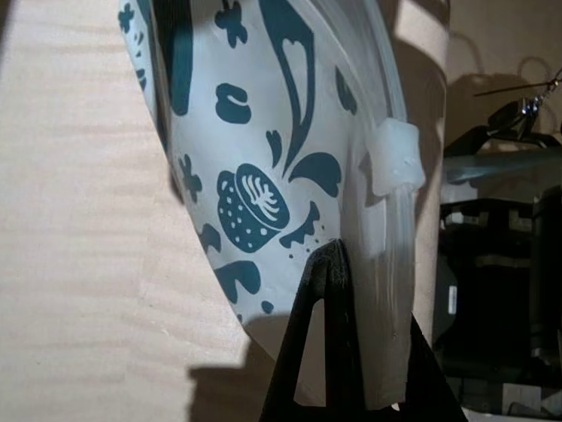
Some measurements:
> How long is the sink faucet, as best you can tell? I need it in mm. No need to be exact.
I don't see a sink faucet.
